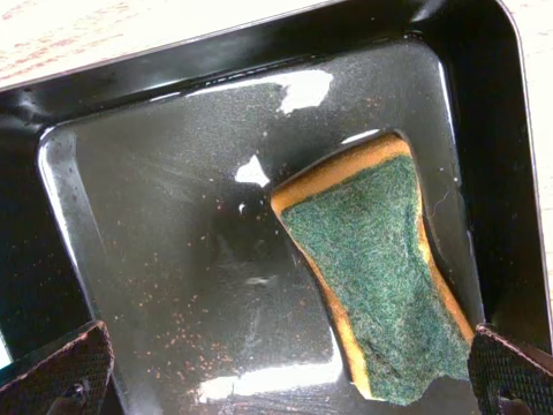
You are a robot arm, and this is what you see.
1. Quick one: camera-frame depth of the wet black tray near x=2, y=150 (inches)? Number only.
5.5
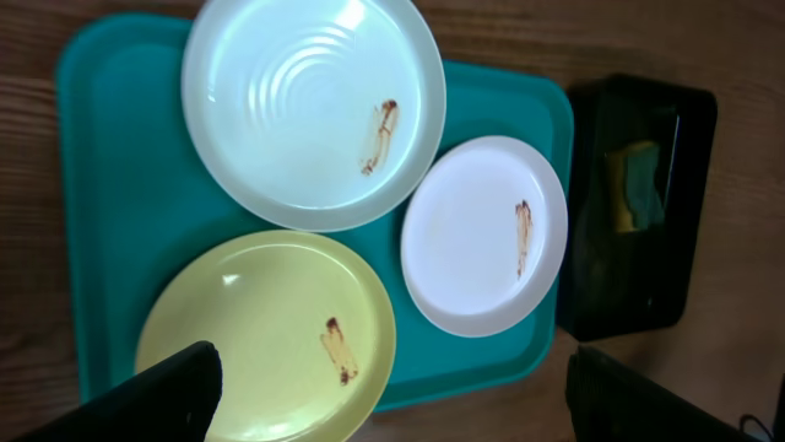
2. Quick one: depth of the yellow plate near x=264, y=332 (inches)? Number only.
12.2
